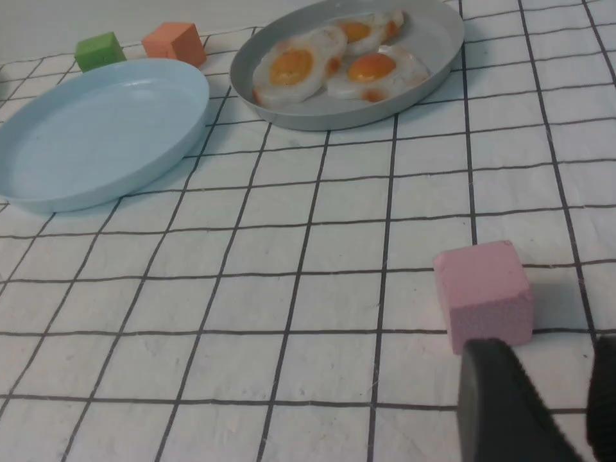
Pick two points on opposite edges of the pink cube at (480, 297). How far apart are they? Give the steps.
Physical span ≈ 3.7 cm
Edges: (440, 304), (530, 289)
Apparent span = √((530 − 440)² + (304 − 289)²) = 91 px
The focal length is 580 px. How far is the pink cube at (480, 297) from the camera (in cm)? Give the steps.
Depth = focal length × physical span / apparent span = 580 × 3.7 / 91 = 23.6 cm
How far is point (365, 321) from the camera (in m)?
0.293
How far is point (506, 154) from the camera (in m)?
0.357
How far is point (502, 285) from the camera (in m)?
0.245
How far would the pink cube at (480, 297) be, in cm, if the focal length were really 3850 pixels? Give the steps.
Depth = focal length × physical span / apparent span = 3850 × 3.7 / 91 = 156.5 cm
